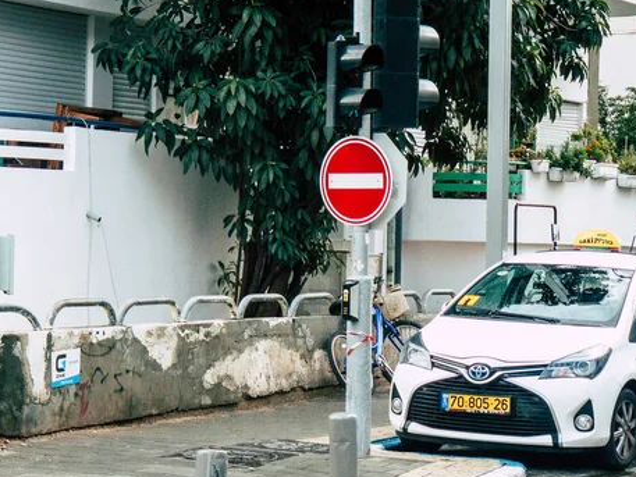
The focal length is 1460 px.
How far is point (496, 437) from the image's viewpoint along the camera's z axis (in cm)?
1134

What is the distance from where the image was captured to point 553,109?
19220 mm

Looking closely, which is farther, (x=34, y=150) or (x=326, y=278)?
(x=326, y=278)

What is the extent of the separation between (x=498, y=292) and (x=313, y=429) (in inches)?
86.9

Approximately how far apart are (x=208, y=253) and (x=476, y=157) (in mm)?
6761

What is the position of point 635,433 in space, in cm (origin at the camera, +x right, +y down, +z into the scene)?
(257, 158, 1179)

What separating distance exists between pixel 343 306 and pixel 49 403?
2781 mm

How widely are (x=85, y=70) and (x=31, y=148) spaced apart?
3.24 m

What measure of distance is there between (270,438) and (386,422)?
1.89 metres

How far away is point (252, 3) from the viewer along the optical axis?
16199 millimetres

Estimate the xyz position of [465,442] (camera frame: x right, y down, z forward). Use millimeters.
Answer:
(1165, 1617, 11534)

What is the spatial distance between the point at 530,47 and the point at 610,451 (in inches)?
289

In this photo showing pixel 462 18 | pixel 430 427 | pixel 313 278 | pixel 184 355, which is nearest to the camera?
pixel 430 427

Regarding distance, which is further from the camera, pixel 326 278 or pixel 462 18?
pixel 326 278

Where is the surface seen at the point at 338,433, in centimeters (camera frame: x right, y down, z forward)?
(14, 127, 953)

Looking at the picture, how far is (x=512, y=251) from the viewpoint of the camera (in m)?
22.5

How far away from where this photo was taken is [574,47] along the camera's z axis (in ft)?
61.5

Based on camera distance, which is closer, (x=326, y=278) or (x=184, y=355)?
(x=184, y=355)

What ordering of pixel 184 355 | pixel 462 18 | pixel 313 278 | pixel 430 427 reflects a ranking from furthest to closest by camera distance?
1. pixel 313 278
2. pixel 462 18
3. pixel 184 355
4. pixel 430 427

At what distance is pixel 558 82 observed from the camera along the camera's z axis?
27733mm

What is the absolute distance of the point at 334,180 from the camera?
11090 millimetres

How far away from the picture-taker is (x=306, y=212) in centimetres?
1689

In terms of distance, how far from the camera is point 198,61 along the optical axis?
54.6 ft
